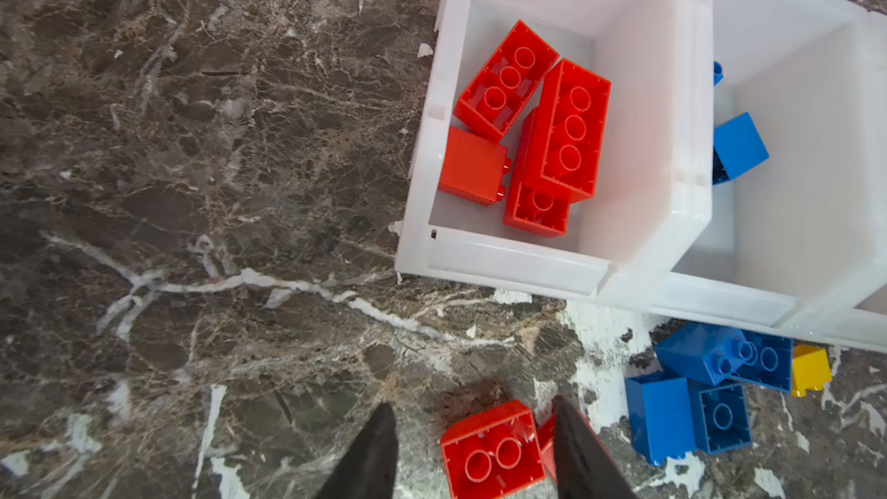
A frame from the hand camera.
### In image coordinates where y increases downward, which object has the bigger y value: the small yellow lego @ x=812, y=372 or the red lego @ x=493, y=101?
the small yellow lego

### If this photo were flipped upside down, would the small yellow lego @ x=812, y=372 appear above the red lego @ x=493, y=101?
yes

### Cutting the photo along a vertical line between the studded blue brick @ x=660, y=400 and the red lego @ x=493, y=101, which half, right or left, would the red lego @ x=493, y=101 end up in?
left

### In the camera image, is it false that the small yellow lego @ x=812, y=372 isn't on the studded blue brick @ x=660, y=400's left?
no

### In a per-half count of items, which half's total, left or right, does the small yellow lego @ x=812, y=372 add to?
right

